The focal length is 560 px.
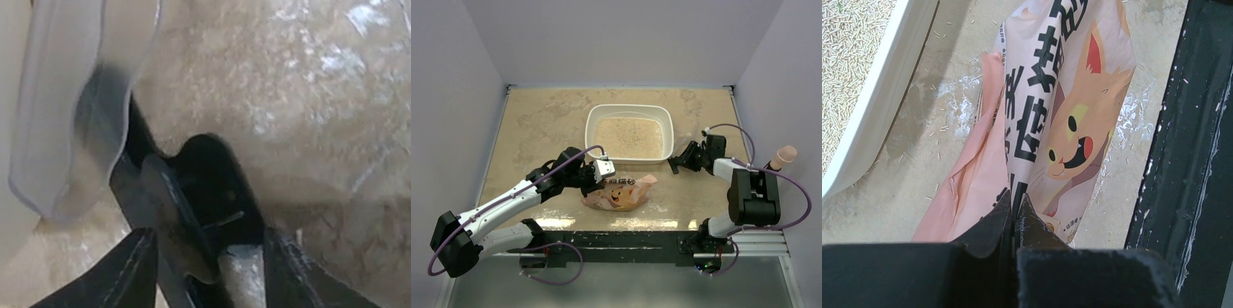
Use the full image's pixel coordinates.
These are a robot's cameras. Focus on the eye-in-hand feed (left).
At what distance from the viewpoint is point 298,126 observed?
13.9 centimetres

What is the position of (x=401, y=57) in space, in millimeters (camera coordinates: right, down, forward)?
(42, -21, 121)

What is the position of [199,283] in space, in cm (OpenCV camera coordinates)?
(-0.2, 3.7, 16.1)

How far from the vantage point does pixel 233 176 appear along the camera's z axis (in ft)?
0.49

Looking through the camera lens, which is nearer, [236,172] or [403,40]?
[403,40]

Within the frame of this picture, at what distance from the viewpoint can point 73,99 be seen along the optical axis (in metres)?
0.16

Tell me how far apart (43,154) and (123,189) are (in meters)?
0.03

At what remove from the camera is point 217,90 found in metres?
0.15

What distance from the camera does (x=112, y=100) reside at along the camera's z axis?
0.533 ft

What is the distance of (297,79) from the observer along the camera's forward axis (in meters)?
0.14

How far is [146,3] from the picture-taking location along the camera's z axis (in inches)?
5.92

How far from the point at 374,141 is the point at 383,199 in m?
0.01

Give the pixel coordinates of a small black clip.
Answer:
(199, 295)

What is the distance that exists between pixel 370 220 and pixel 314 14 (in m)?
0.05

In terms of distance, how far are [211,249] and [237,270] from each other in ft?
0.04

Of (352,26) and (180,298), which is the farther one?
(180,298)

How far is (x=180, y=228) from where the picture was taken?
15.5 centimetres

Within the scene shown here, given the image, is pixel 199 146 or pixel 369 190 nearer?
pixel 369 190
